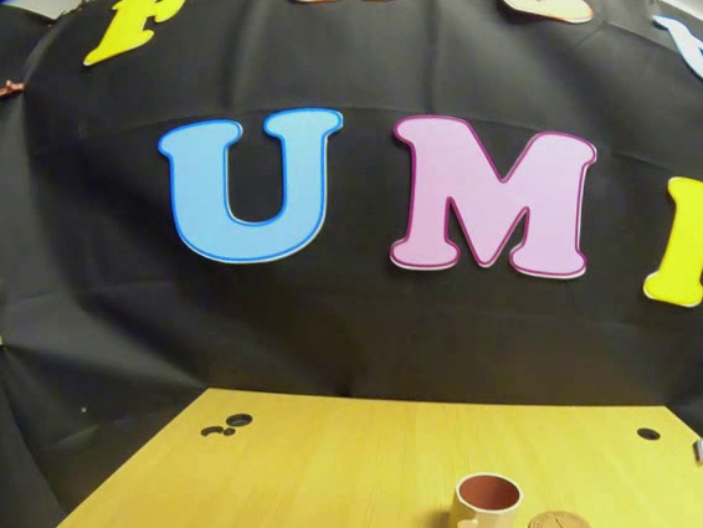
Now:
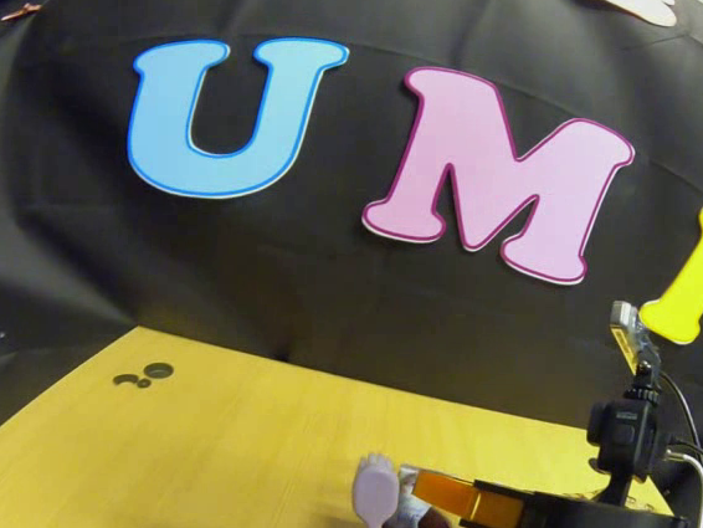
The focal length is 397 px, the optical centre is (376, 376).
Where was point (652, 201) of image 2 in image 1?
[624, 187]
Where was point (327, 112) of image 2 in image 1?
[337, 170]
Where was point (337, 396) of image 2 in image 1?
[402, 415]
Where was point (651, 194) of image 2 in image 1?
[621, 181]
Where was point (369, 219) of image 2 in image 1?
[396, 257]
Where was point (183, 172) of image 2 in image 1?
[232, 242]
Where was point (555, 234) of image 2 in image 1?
[551, 236]
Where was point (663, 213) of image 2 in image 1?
[637, 194]
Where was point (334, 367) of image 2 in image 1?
[394, 390]
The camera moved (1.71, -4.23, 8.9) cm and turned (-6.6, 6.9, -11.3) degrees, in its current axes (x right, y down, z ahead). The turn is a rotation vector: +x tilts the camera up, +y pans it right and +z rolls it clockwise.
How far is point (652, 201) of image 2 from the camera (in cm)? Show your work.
In image 1: (624, 187)
Lens distortion: too large to triangulate
Depth ~ 46.5 cm
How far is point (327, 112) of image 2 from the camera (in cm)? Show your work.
In image 1: (337, 170)
Lens distortion: too large to triangulate
Depth ~ 42.4 cm
